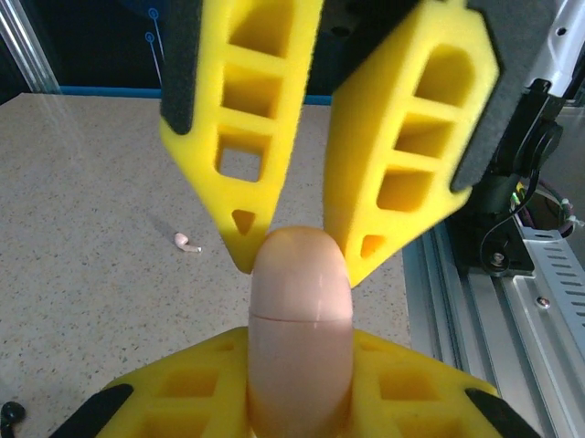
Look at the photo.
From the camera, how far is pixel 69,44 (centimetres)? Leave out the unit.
67.8
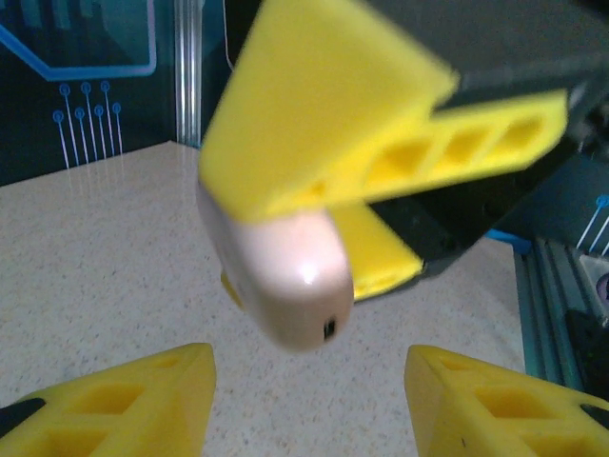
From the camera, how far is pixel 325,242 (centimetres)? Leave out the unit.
6.7
